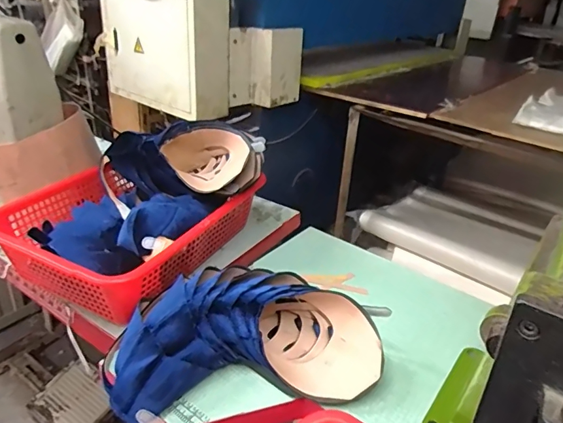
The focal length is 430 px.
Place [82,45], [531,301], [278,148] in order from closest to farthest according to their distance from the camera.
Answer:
1. [531,301]
2. [278,148]
3. [82,45]

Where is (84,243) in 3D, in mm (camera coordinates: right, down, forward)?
(-303, 49, 683)

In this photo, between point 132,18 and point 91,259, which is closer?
point 91,259

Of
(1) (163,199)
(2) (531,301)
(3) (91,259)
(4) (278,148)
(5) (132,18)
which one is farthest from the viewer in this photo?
(4) (278,148)

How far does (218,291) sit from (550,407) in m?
0.460

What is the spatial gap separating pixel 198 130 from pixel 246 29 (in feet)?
1.995

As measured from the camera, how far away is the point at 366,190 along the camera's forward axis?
2.093m

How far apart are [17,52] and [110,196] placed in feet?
0.928

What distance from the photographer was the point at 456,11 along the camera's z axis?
2.360 m

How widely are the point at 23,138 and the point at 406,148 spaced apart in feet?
5.282

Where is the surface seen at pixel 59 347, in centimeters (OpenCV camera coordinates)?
(-74.4, 45.2, 150.6)

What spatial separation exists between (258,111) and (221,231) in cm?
74.0

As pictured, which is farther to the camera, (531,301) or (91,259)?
(91,259)

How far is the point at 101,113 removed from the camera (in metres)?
2.544

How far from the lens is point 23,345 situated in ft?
4.858

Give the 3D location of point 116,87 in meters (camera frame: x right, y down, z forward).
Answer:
(-0.570, -0.431, 1.498)

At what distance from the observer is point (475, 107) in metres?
1.293

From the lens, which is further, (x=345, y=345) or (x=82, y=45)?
(x=82, y=45)

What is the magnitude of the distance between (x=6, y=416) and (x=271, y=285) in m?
1.142

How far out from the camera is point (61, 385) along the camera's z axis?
1320mm

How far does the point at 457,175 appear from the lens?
7.297ft

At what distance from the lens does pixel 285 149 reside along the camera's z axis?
163.2cm

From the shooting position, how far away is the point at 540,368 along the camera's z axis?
0.199m
